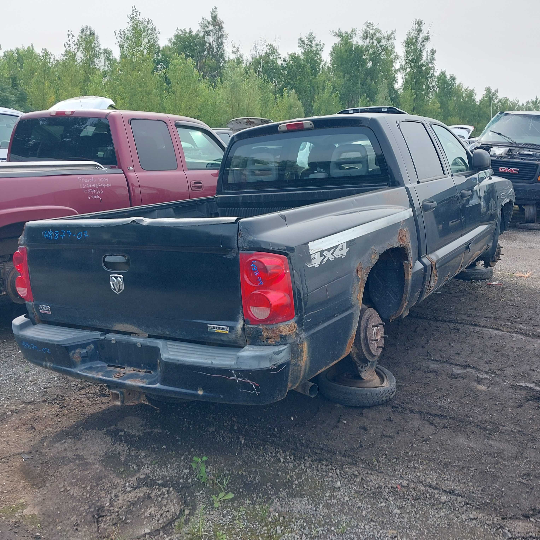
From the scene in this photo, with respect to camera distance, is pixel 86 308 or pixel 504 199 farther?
pixel 504 199

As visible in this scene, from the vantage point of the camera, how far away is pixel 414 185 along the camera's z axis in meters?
4.10

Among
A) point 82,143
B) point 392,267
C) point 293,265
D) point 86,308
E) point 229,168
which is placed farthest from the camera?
point 82,143

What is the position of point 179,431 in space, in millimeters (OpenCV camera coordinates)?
(-573, 1020, 3383)

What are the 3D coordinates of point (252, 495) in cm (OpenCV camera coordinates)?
(-9, 116, 274)

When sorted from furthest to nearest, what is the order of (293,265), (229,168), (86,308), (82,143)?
(82,143)
(229,168)
(86,308)
(293,265)

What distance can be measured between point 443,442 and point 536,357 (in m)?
1.68

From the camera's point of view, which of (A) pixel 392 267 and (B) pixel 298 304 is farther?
(A) pixel 392 267

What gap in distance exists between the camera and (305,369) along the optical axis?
2.76 metres

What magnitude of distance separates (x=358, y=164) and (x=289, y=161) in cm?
62

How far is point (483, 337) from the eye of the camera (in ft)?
15.9

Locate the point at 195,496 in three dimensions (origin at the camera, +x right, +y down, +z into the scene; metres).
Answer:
(-0.38, 1.16, 2.74)

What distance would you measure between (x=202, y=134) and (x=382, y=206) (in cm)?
424

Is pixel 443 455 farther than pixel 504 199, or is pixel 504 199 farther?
pixel 504 199

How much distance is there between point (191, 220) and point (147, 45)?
2866 centimetres

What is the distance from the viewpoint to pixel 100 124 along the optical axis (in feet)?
19.8

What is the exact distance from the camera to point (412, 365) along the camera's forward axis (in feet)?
14.0

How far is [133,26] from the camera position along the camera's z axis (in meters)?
27.7

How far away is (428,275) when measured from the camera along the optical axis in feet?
13.5

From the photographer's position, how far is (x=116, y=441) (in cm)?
330

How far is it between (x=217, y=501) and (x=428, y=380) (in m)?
1.98

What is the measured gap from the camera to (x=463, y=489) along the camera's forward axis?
2730mm

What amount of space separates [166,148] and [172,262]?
406 cm
